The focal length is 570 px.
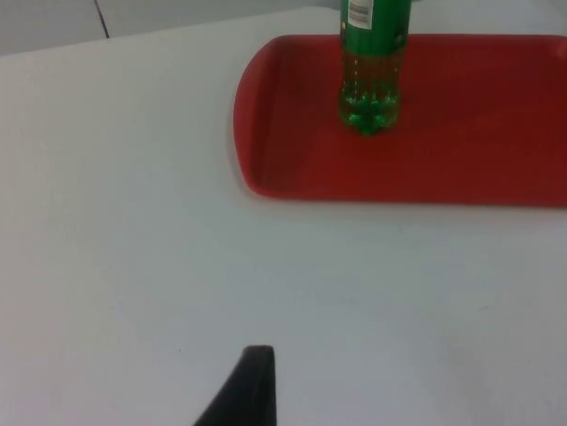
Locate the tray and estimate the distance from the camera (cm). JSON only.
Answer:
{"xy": [473, 171], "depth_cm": 53.7}

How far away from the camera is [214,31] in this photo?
723mm

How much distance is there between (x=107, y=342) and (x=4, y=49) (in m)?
0.447

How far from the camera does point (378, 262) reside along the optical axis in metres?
0.477

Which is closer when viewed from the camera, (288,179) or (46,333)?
(46,333)

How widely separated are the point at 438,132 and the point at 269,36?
10.10 inches

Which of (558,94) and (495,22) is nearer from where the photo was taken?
(558,94)

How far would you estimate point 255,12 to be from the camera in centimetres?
74.2

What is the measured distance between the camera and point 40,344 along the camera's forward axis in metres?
0.444

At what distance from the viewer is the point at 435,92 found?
0.614m

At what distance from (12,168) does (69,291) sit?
17.4cm

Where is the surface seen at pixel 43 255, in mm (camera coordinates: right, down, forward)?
(-208, 37, 501)

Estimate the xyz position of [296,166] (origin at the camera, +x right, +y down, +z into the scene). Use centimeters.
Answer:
(1.2, -4.5, 55.2)

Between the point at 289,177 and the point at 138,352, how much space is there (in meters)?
0.211

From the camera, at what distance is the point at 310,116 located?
0.600 meters

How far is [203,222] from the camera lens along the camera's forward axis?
51.7 cm

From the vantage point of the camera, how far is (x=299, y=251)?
0.489m

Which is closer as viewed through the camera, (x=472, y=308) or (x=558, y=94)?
(x=472, y=308)
